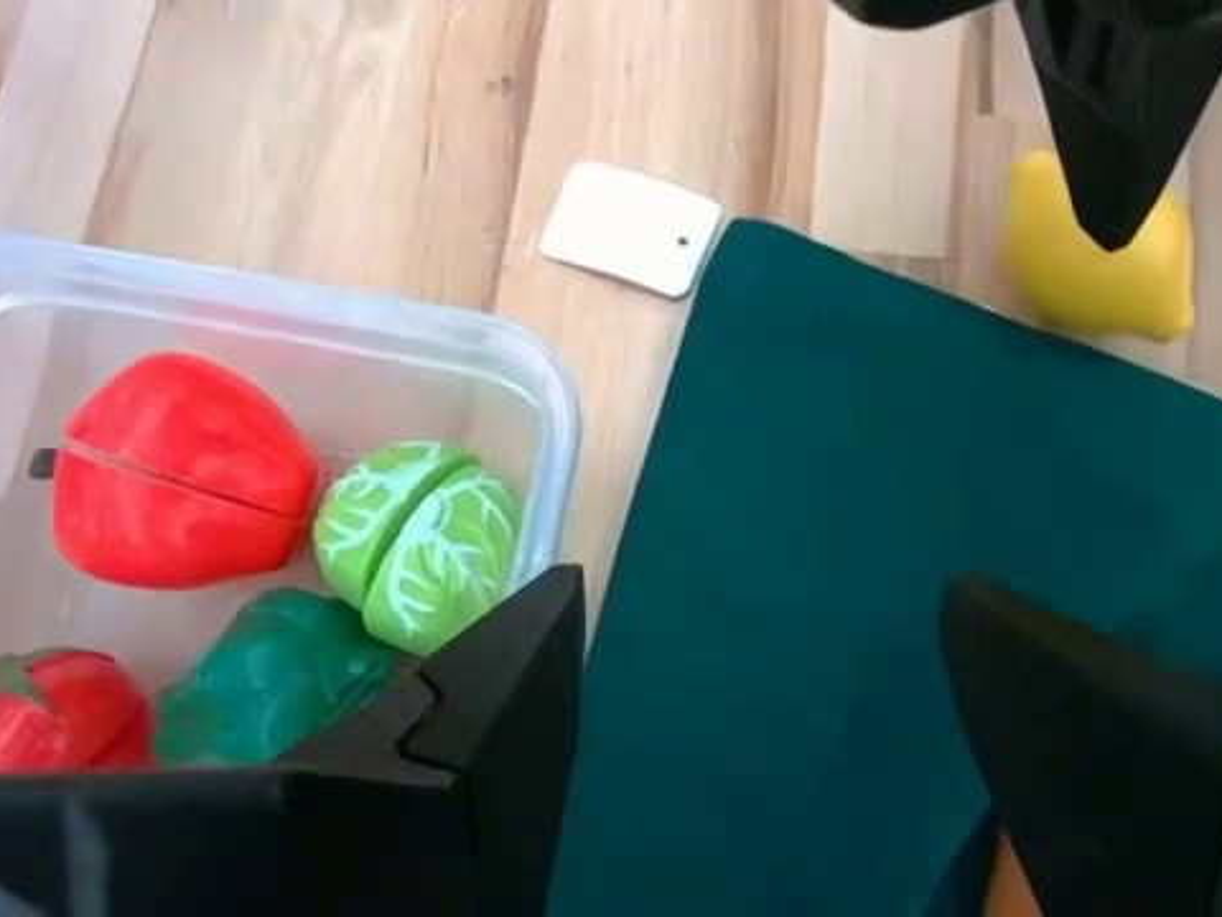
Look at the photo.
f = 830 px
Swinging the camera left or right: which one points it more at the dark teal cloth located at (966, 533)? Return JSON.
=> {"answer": "right"}
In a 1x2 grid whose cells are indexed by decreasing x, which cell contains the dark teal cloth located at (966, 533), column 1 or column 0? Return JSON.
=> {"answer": "column 0"}
